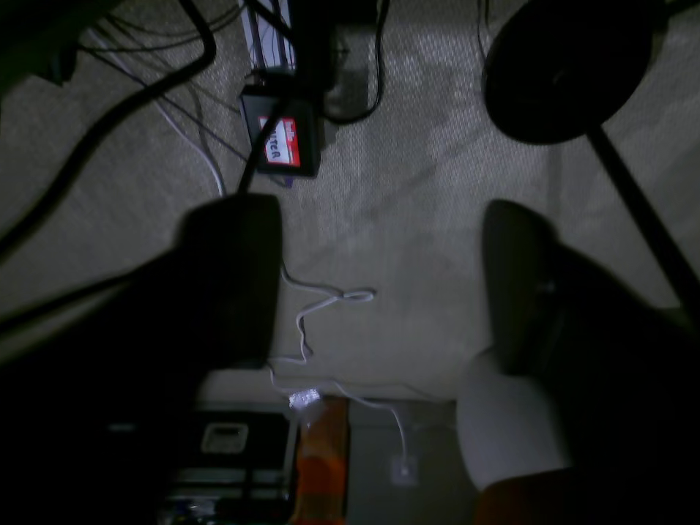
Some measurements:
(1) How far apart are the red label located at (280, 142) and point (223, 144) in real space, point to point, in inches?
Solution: 5.6 inches.
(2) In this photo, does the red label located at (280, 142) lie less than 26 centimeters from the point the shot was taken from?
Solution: No.
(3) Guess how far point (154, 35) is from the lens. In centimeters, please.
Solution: 59.1 centimeters.
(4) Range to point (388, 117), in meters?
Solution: 0.645 meters.
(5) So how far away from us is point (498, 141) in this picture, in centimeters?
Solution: 65.9 centimeters.
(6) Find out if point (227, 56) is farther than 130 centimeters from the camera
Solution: No.
